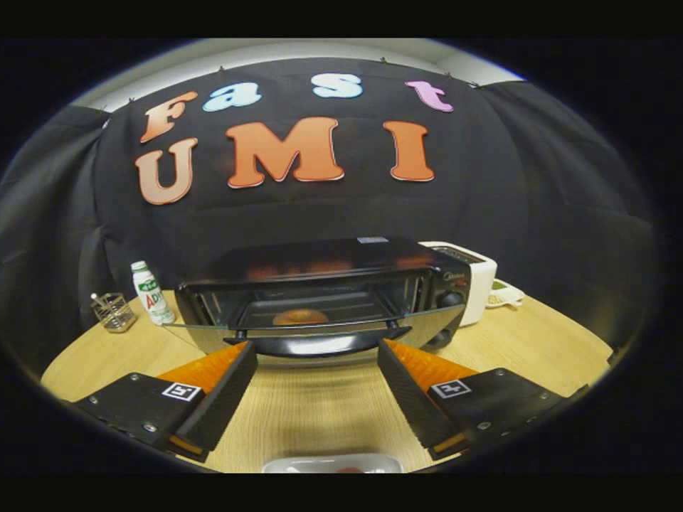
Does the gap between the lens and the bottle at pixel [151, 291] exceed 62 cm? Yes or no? no
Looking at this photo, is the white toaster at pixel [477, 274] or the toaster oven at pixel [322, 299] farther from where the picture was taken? It would be the toaster oven.
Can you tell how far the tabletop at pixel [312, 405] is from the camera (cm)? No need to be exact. It's about 24 cm away.
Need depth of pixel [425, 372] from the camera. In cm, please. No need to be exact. It's 10 cm away.
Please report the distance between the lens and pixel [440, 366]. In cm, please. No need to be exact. About 10 cm from the camera.
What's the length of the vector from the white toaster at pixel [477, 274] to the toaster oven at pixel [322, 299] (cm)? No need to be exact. The distance is about 28 cm.
